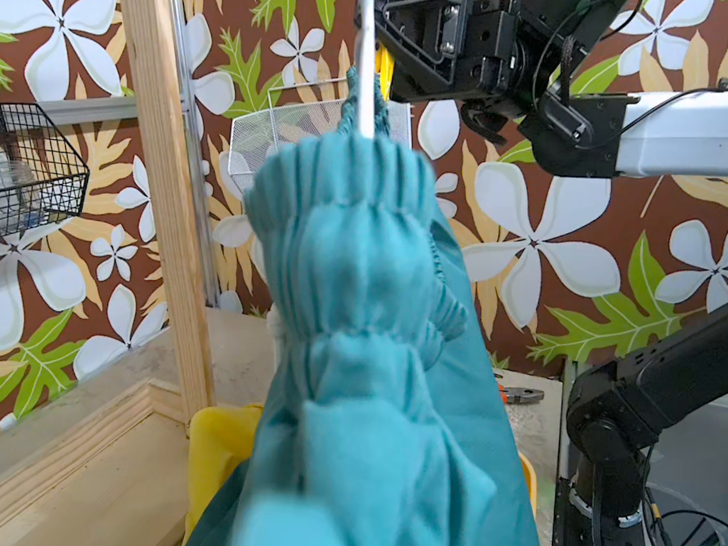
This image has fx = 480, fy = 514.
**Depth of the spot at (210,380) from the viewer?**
57.1 centimeters.

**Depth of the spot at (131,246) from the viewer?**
85.5 centimeters.

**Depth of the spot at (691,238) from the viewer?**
69.1 centimeters.

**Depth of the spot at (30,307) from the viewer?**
68.6 centimeters.

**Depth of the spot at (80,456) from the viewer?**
55.1 centimeters.

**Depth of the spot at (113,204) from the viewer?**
81.1 centimeters.

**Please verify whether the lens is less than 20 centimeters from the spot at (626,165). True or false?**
False.

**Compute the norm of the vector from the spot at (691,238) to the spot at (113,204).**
89.0 centimeters.

